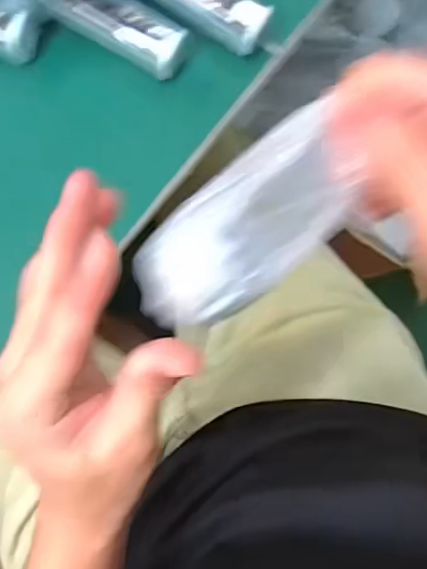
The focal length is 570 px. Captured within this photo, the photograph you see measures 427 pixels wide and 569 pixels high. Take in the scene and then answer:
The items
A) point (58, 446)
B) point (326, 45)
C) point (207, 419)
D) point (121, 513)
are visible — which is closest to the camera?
point (58, 446)

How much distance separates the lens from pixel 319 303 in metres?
0.516

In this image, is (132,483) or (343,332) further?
(343,332)

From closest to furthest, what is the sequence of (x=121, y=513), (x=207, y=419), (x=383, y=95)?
(x=383, y=95), (x=121, y=513), (x=207, y=419)

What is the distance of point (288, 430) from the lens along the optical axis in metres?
0.411

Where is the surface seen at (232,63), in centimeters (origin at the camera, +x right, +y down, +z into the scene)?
(1.5, -17.4, 44.6)

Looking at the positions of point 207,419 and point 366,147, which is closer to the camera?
point 366,147

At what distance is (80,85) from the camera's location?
46.2 cm

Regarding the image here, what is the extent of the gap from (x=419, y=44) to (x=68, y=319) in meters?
0.719

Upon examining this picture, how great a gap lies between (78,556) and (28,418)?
0.086 meters

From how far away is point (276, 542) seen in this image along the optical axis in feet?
1.003

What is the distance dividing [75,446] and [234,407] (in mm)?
237

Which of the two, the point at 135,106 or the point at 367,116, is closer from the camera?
the point at 367,116

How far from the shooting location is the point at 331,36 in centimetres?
70.4

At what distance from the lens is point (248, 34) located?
15.82 inches

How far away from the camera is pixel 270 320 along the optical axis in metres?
0.517

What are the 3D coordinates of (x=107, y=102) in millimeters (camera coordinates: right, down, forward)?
(-88, -151, 470)

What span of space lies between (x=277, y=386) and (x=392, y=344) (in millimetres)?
104

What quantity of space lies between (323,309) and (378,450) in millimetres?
177

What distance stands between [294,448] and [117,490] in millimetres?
174

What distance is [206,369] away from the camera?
1.588 ft

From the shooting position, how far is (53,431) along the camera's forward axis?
0.224 metres

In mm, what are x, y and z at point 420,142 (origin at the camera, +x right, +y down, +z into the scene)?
(73, -50, 202)
